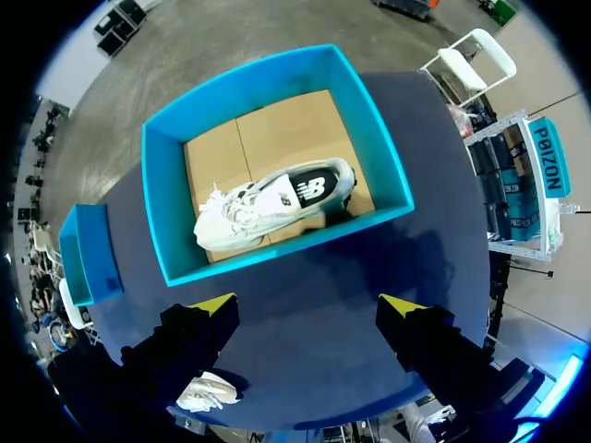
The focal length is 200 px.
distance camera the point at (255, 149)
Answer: approx. 36 cm
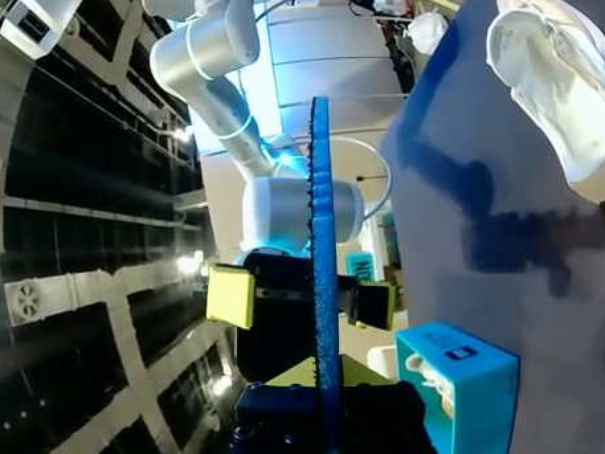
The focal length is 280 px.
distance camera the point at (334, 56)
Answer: approx. 221 cm
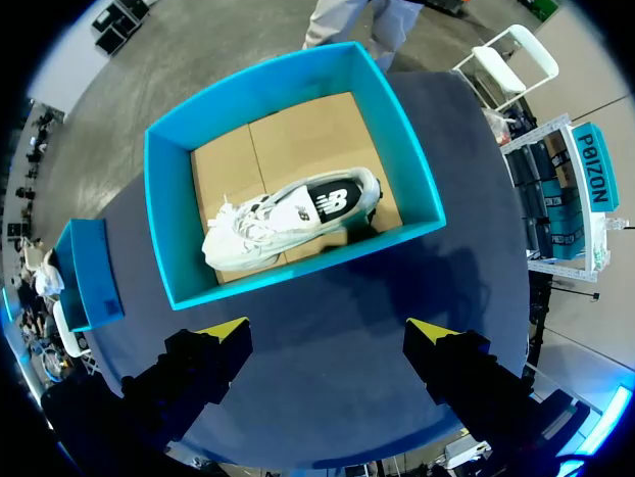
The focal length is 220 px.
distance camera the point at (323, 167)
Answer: approx. 36 cm
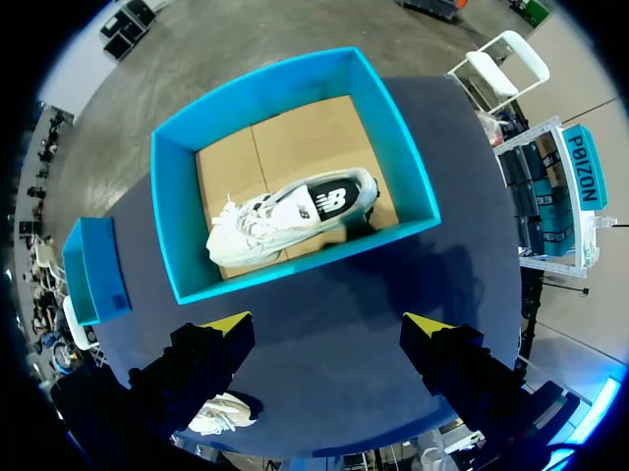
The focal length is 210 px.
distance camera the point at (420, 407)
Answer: approx. 37 cm
